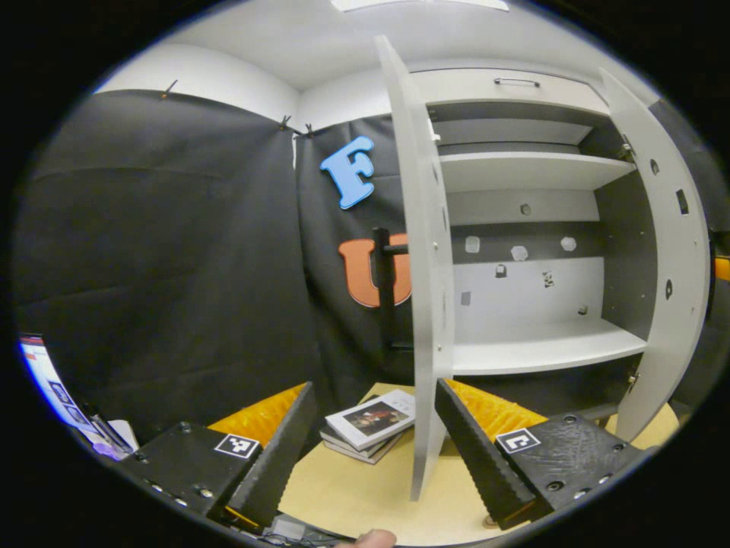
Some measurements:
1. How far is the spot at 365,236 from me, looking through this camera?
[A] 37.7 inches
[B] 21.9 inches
A
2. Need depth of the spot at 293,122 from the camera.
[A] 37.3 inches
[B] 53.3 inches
A
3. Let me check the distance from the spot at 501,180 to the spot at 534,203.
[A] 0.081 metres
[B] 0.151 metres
B
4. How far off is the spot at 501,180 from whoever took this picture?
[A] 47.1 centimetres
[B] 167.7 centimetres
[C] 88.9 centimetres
A
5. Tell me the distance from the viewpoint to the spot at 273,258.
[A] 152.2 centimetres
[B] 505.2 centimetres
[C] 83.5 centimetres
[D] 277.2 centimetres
C
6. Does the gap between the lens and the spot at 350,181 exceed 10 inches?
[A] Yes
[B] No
A
